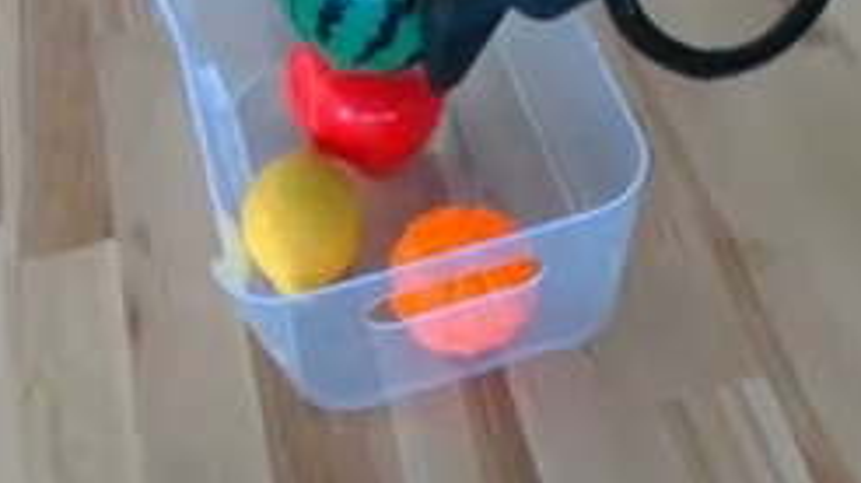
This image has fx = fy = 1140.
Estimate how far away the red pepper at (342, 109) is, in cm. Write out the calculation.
Physical size: about 5.6 cm
Edges: (284, 97), (431, 129)
Apparent size = sqrt((431 - 284)^2 + (129 - 97)^2) = 150 px
Distance = focal length * physical size / apparent size = 1140 * 5.6 / 150 = 42.6 cm
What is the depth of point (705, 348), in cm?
41.0
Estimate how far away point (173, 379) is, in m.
0.41
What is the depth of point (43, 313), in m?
0.43
